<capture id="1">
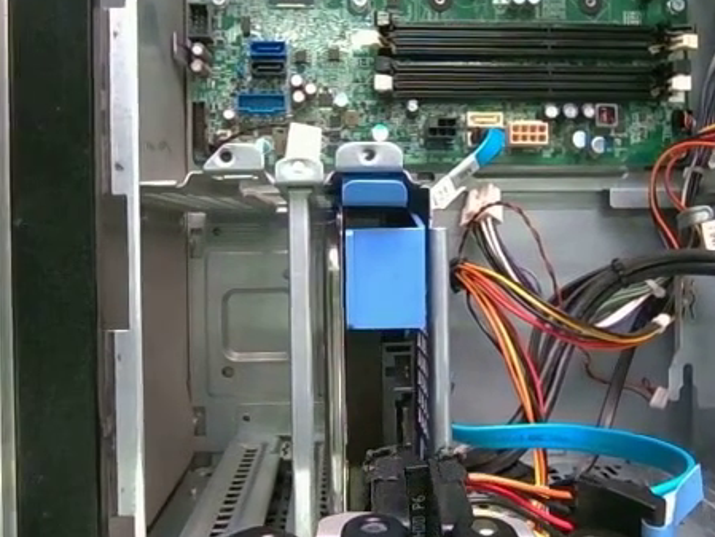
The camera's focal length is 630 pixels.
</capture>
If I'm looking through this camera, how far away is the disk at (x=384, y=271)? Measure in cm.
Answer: about 16.6 cm
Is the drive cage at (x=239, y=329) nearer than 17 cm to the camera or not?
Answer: no
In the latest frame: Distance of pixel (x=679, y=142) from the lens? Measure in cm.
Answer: about 28.5 cm
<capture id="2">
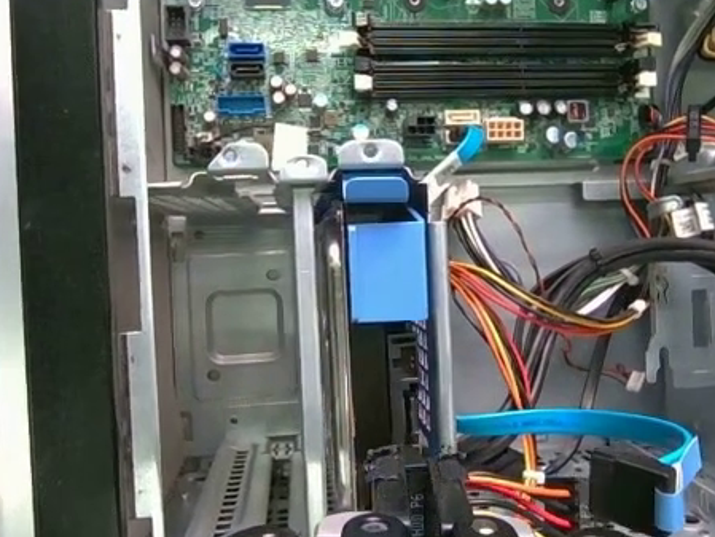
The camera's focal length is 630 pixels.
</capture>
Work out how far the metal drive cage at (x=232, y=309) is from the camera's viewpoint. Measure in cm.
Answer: about 32.1 cm
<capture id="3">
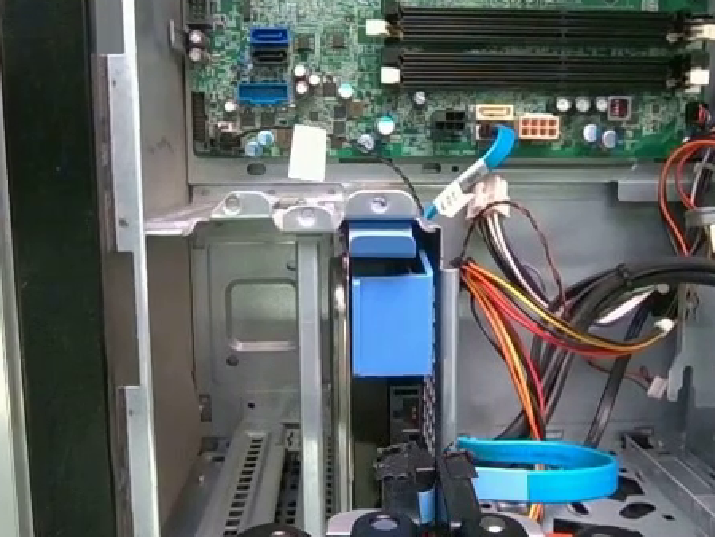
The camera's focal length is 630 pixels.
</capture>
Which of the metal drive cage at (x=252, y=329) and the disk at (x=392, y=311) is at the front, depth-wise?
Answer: the disk
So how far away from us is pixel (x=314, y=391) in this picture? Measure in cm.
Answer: about 16.8 cm
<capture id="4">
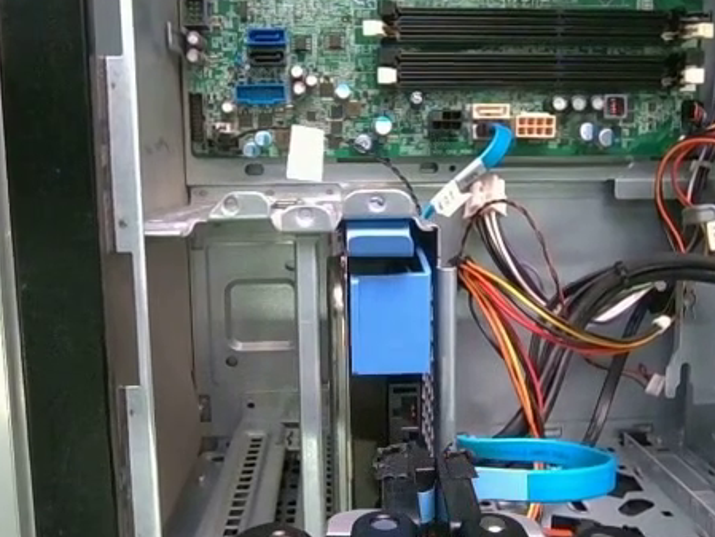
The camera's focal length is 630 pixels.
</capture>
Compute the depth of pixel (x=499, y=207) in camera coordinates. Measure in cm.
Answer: about 29.7 cm
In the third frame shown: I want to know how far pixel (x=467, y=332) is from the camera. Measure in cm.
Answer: about 32.3 cm
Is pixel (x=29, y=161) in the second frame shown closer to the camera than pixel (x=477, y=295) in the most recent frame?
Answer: yes
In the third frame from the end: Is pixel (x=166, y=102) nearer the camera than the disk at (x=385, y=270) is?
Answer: no
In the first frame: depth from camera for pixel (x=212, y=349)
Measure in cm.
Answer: about 32.0 cm
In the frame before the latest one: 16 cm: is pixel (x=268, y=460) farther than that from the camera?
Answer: yes
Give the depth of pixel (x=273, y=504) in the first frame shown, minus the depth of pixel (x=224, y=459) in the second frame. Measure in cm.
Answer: -4.2 cm
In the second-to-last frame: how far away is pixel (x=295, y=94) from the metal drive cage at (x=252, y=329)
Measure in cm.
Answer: about 11.9 cm
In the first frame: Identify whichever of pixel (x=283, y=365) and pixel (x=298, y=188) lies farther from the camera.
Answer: pixel (x=283, y=365)
